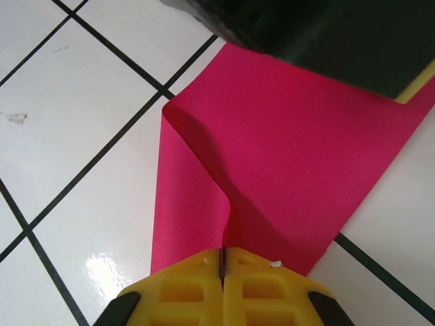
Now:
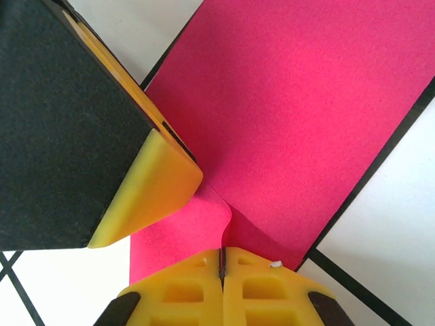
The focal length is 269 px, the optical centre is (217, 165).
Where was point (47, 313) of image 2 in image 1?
[68, 274]
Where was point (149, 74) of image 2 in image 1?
[184, 65]
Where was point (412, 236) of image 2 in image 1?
[410, 215]
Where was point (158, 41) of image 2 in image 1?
[195, 38]
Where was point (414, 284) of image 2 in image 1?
[409, 254]
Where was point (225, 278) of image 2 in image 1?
on the gripper
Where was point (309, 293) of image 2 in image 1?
on the gripper
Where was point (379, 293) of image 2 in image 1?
[381, 261]
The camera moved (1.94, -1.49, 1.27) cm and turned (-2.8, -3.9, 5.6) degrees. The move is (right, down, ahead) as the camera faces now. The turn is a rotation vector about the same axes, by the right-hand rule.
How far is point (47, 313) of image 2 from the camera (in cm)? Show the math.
In image 1: (68, 274)
Lens distortion: small
Corrected for the turn = (68, 274) rotated by (2.8, 3.9, -5.6) degrees = (104, 268)
Shift in x = 104 - 47 = 57 px
Pixels from centre = 104 - 217 = -113 px
Depth = (focal length * move right - pixels from centre * move ahead) / shift = (269 * 1.94 - (-113) * 1.27) / 57 = (521.86 - (-143.51)) / 57 = 665.37 / 57 = 11.7 cm
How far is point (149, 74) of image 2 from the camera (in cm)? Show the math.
In image 1: (184, 65)
Lens distortion: small
Corrected for the turn = (184, 65) rotated by (2.8, 3.9, -5.6) degrees = (192, 53)
Shift in x = 192 - 149 = 43 px
Pixels from centre = 192 - 217 = -25 px
Depth = (focal length * move right - pixels from centre * move ahead) / shift = (269 * 1.94 - (-25) * 1.27) / 43 = (521.86 - (-31.75)) / 43 = 553.61 / 43 = 12.9 cm
